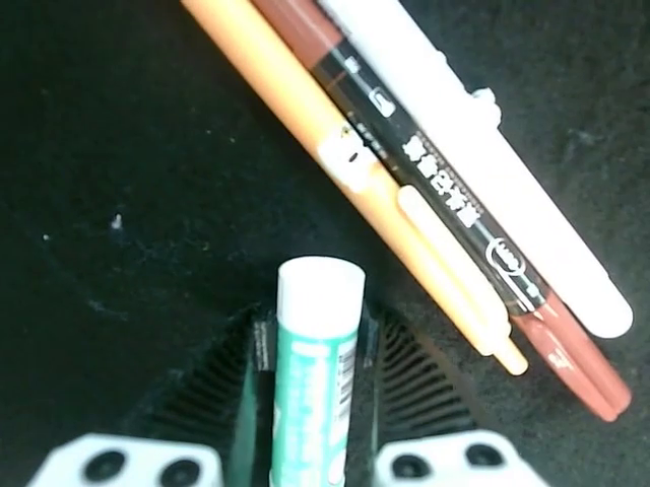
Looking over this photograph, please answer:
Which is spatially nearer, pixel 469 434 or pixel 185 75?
pixel 469 434

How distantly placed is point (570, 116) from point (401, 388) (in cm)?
7.6

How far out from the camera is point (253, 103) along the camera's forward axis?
0.375 ft

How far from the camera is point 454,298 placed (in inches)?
4.47

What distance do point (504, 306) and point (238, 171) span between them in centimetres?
7.6

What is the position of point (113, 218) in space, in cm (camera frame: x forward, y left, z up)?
(12.5, 5.7, 0.5)

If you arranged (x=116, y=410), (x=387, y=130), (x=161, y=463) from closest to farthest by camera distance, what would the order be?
(x=161, y=463) → (x=387, y=130) → (x=116, y=410)

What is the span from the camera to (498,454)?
0.247 feet

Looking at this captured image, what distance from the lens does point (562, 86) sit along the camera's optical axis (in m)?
0.11

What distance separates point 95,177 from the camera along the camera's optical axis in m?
0.12

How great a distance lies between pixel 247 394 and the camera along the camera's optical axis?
97mm

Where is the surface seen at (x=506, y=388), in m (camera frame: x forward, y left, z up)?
(0.136, -0.054, -0.045)

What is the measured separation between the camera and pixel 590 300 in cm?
11.3

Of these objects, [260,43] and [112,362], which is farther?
[112,362]

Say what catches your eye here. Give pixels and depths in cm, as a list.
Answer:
- orange pen (269, 96): 10.0 cm
- brown pen (438, 182): 10.5 cm
- white-capped stick (314, 395): 11.4 cm
- white pen (508, 193): 10.5 cm

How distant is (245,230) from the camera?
12.4cm

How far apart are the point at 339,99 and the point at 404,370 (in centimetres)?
6.1

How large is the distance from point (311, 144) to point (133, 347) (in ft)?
0.27
